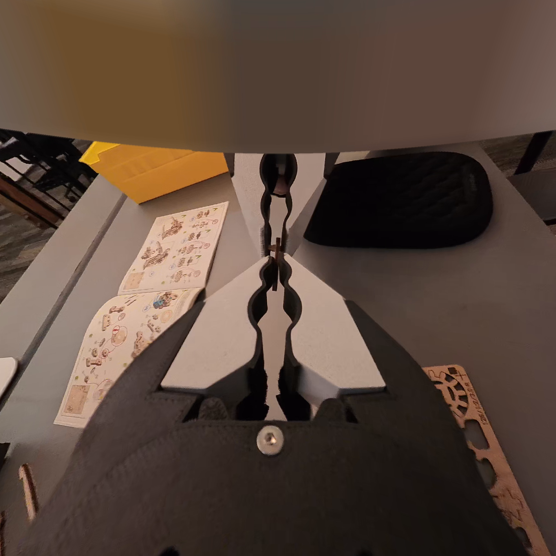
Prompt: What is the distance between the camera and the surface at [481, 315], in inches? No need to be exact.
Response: Estimated at 7 in.

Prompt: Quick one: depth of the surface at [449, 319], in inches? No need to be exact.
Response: I'd estimate 7 in.

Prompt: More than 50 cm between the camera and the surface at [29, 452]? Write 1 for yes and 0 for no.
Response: 0

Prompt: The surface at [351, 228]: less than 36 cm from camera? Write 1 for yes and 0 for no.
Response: 1

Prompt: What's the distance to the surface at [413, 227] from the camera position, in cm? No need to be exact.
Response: 21 cm from the camera.

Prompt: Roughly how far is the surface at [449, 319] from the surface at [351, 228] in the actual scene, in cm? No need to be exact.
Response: approx 12 cm

